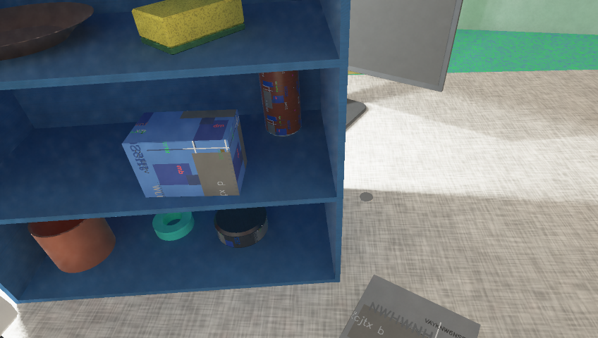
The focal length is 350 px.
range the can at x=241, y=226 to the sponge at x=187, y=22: 12.4 inches.
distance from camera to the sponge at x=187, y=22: 12.7 inches.
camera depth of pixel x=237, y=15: 14.2 inches.
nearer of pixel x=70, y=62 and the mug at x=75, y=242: Pixel x=70, y=62.
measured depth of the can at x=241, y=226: 21.5 inches.
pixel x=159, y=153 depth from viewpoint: 14.8 inches.
